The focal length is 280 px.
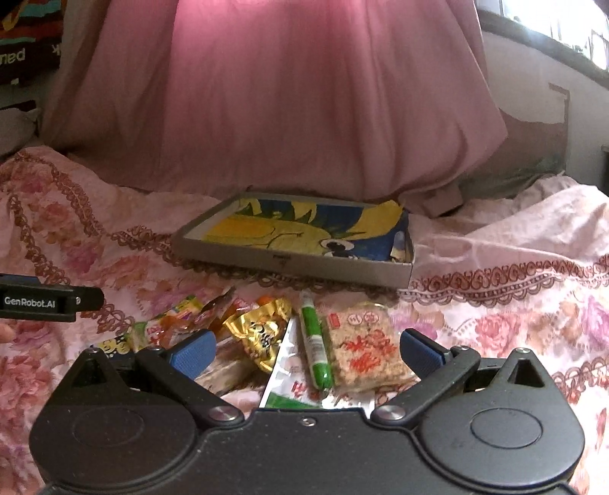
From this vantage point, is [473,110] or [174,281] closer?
[174,281]

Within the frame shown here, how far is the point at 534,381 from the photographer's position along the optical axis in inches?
2.53

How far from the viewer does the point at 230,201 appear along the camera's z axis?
0.580 metres

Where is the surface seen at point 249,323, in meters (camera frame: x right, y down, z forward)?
(-0.056, 0.059, 0.266)

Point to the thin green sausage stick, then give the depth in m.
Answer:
(313, 342), 0.265 m

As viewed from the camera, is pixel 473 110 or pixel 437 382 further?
pixel 473 110

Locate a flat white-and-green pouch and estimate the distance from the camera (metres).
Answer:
[289, 385], 0.238 metres

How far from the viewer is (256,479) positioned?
38 millimetres

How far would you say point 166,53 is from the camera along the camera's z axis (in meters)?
0.611

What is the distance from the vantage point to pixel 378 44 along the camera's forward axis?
0.451 metres

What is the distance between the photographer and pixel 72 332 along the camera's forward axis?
0.268m

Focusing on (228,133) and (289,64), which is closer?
(289,64)

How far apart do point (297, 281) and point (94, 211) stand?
1.712 ft

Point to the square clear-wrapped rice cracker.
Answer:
(362, 348)

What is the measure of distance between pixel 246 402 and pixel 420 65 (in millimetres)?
644

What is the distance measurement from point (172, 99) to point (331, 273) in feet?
2.219

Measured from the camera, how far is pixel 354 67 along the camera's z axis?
1.555 feet

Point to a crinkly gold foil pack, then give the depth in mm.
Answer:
(259, 331), 263 mm

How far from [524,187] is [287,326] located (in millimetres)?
668

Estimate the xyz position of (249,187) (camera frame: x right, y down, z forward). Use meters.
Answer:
(-0.143, -0.185, 0.670)

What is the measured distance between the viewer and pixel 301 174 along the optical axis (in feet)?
2.162
